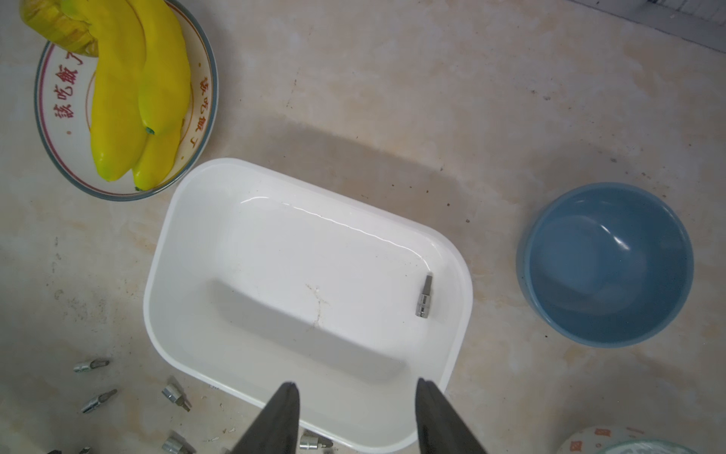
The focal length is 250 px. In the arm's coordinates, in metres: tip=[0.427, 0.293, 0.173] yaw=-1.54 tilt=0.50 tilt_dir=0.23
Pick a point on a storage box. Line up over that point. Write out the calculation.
Storage box: at (177, 255)
Where the gripper would land: (376, 296)
Gap right in the picture ≈ -0.167 m
Gap up in the picture ≈ 0.038 m
Picture right, in the arm's axes = (cos(yaw), sin(yaw)) = (cos(-1.54), sin(-1.54)) = (0.031, -1.000)
Picture up, in the arm's axes = (-sin(yaw), cos(yaw)) = (1.000, 0.031)
Move = gap right × picture right + gap up × picture up = -0.167 × (0.031, -1.000) + 0.038 × (1.000, 0.031) = (0.033, 0.168) m
Goal = tip + move = (0.427, 0.293) + (0.033, 0.168) = (0.460, 0.461) m
Length of the move = √(0.033² + 0.168²) = 0.171 m
Lined up to begin with (within 0.02 m)? 0.171 ≥ 0.02, so no
